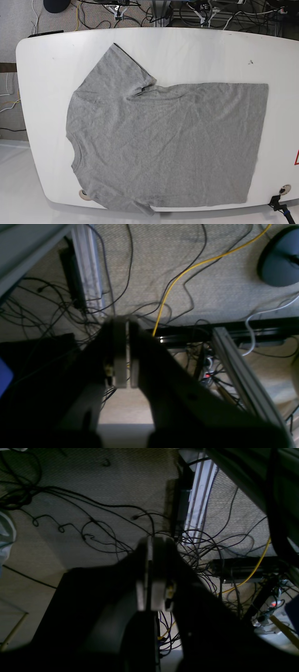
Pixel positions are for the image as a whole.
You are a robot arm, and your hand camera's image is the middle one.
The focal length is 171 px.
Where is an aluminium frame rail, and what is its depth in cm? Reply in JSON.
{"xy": [240, 373], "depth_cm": 59.6}
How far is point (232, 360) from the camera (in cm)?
64.1
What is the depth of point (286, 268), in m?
0.585
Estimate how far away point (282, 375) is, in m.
1.049
